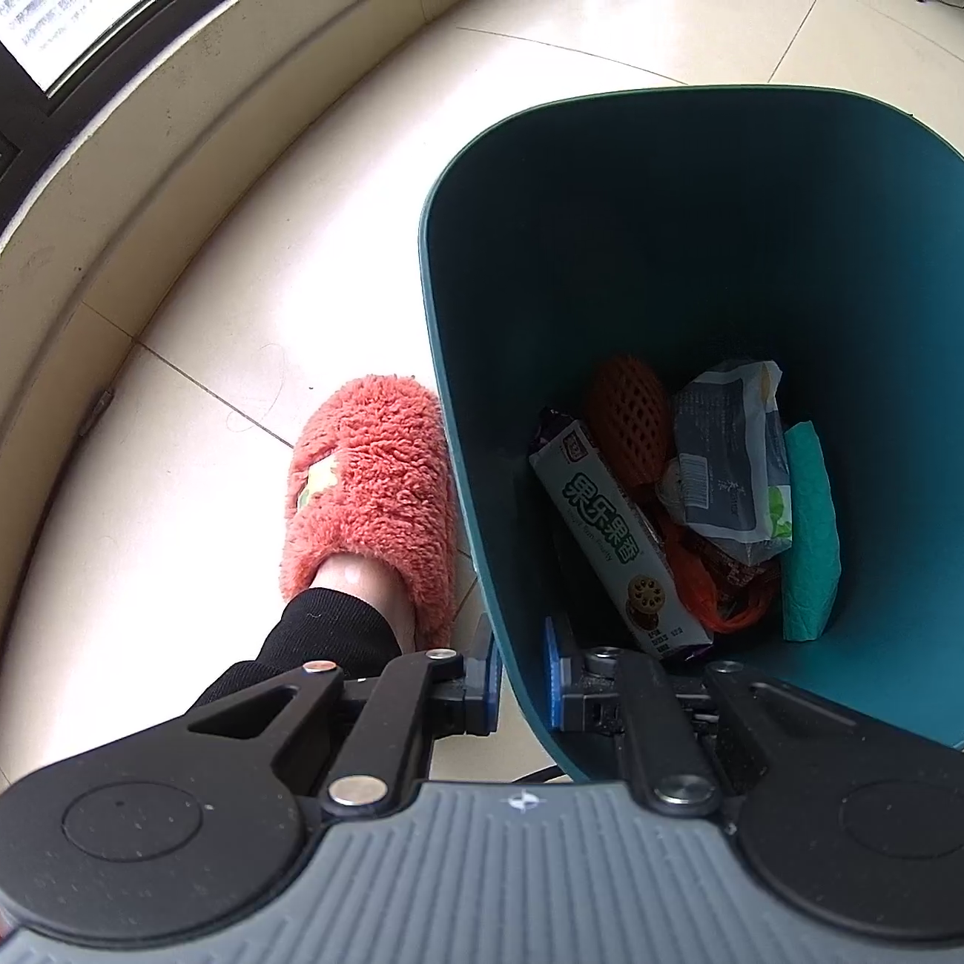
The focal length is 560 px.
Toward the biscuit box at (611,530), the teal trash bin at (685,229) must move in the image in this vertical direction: down.
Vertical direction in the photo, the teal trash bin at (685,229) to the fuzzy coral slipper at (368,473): down.
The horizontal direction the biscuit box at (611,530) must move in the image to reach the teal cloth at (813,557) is right.
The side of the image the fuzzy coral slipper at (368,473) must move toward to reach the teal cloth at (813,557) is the right.
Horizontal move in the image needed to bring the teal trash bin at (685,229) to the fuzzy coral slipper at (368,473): left.
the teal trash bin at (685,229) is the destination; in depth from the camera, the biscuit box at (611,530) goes closer
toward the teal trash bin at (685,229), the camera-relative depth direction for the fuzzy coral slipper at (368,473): closer
